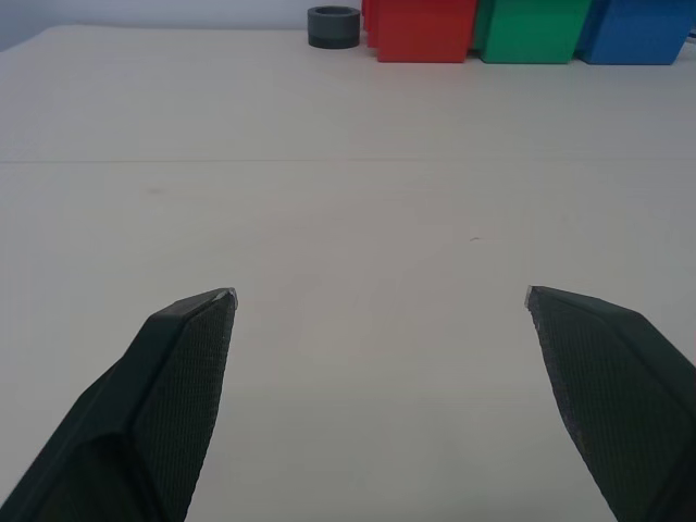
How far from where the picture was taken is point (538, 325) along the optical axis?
0.098 metres

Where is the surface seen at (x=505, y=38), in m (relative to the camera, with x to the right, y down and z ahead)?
(0.182, -0.260, 0.496)

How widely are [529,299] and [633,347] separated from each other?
3.5 cm

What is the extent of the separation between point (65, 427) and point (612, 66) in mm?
665

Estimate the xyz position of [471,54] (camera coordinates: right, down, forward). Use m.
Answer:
(0.159, -0.269, 0.553)

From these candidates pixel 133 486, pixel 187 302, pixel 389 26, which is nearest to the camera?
pixel 133 486

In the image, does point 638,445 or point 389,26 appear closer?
point 638,445

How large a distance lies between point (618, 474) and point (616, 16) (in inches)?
22.91

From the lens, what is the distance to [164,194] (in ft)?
0.900

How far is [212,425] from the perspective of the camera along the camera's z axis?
0.086 m

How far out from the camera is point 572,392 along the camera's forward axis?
8.3cm

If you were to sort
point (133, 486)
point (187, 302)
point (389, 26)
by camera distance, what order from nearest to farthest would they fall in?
point (133, 486), point (187, 302), point (389, 26)

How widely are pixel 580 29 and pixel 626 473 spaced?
573mm

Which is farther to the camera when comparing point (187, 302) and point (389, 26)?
point (389, 26)

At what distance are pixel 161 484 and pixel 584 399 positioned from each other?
0.240 feet

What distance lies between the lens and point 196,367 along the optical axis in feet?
0.251

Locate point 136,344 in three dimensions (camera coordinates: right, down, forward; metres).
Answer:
(-0.034, 0.013, 0.069)

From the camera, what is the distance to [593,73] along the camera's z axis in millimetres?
519

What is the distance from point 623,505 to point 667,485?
1.1 centimetres

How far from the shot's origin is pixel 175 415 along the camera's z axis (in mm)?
68

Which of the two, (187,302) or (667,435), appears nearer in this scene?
(667,435)

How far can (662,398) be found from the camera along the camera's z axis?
6.1 centimetres

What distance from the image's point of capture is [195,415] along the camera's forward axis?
0.248ft
